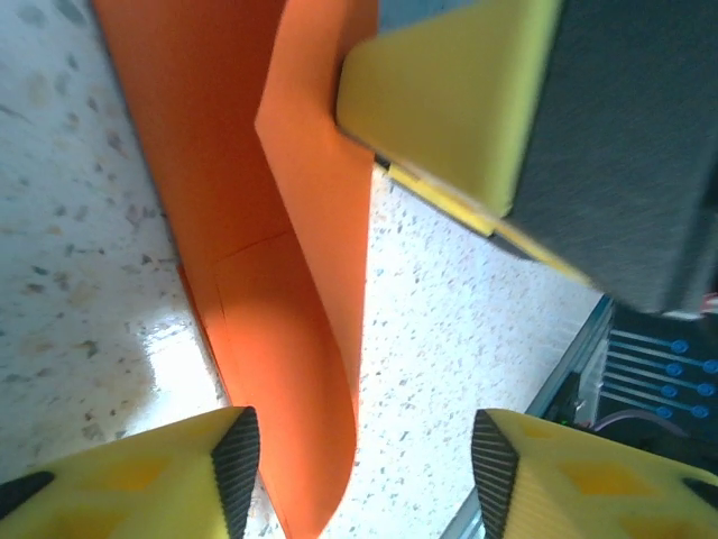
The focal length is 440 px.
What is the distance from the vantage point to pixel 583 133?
6.7 centimetres

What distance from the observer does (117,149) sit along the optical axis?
0.083 meters

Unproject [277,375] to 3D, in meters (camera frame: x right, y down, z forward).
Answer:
(-0.022, 0.029, 0.117)

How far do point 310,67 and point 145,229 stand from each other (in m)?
0.047

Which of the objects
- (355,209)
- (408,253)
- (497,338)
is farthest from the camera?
(497,338)

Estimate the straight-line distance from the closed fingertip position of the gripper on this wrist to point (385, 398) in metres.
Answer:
0.088

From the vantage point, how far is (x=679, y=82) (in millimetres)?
66

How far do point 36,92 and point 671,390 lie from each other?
783mm

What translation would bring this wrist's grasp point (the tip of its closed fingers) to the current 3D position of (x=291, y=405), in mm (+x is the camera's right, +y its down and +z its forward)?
(-20, 4, 28)

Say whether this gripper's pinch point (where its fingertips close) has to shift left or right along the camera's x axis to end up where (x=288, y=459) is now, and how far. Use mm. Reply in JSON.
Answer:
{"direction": "left", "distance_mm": 21}

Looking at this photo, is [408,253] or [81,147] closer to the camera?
[81,147]

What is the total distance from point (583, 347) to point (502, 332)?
0.295m

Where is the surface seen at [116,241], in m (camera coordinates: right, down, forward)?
(-0.048, -0.005, 0.086)

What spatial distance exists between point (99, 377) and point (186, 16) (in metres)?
0.074

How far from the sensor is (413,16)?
147 millimetres

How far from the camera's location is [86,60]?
77 millimetres

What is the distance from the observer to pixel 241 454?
82 mm

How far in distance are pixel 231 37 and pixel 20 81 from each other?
39 mm

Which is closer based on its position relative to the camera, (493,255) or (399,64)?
(399,64)

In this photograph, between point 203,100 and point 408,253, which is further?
point 408,253

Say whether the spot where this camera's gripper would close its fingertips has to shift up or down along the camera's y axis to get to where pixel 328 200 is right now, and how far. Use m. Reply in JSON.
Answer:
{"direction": "up", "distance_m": 0.048}

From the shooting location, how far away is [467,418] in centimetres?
25.5

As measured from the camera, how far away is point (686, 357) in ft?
1.994

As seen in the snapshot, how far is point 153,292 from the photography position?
9.4 cm

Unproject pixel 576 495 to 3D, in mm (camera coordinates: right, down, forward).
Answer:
(30, 31, 59)

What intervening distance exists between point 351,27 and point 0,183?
6.7cm

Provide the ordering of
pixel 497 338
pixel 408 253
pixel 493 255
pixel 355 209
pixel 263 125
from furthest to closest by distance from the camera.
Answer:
1. pixel 497 338
2. pixel 493 255
3. pixel 408 253
4. pixel 355 209
5. pixel 263 125
